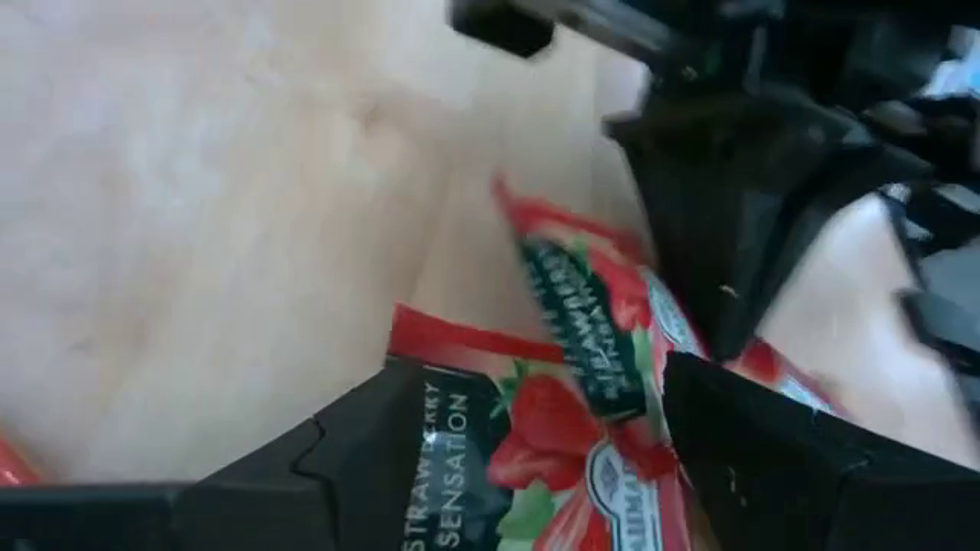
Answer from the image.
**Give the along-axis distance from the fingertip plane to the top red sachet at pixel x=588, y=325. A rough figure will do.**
About 1 cm, forward only.

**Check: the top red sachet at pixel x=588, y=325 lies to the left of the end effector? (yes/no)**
No.

